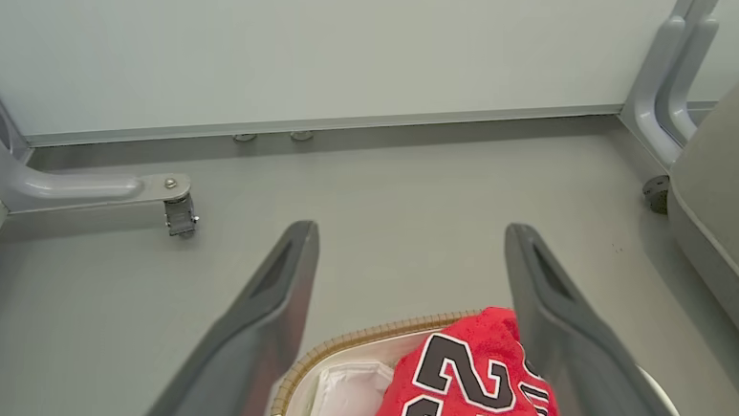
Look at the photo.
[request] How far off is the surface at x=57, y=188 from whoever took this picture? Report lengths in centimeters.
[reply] 58.3
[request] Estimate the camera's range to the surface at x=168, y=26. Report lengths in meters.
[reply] 0.587
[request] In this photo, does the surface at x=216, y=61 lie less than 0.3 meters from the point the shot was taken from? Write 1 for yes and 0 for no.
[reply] 0
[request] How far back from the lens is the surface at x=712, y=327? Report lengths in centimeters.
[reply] 57.2
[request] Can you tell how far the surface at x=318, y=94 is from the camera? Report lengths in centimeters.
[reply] 68.6
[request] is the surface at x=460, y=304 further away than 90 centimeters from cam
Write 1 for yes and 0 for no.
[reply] 0
